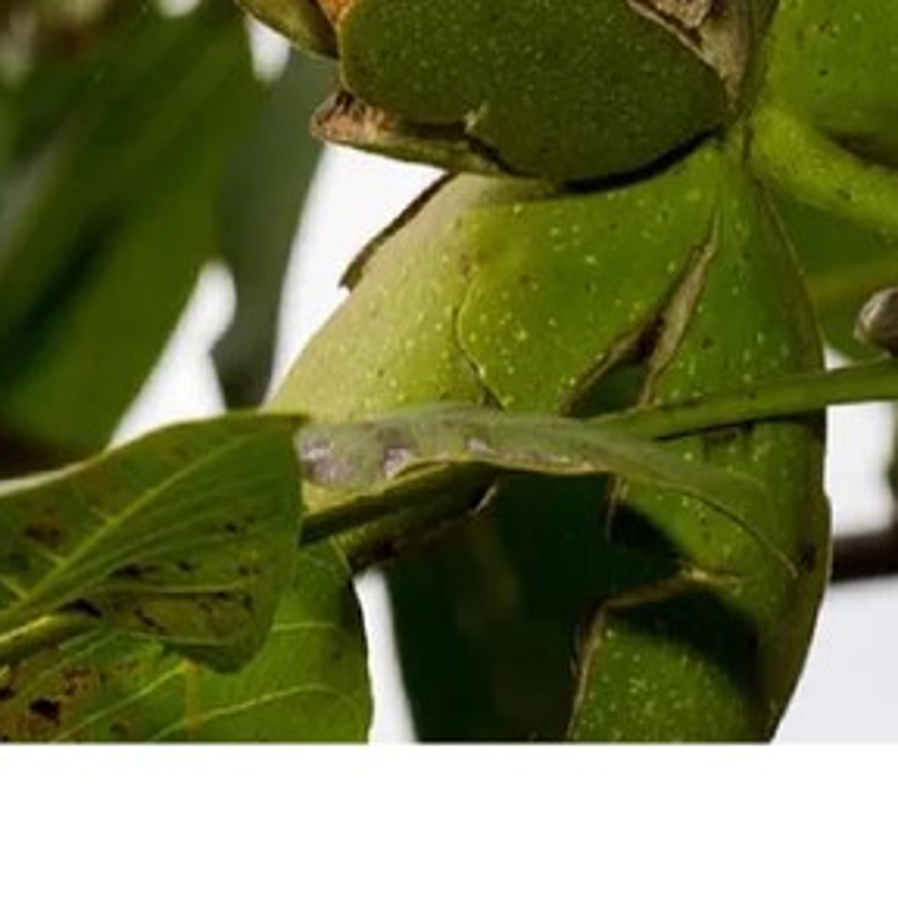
The speckled green husk at [556, 350] sits 478 millimetres from the camera.
The range from the camera to the green stem at [846, 388] is 458 millimetres.
The camera sees pixel [176, 550] at a depth of 449 millimetres.
The camera depth at pixel [406, 98] is 452 millimetres.
Pixel [753, 110] is at a depth of 480 millimetres.
The distance from the green stem at [846, 388] to pixel [753, 110] is 34 millimetres.
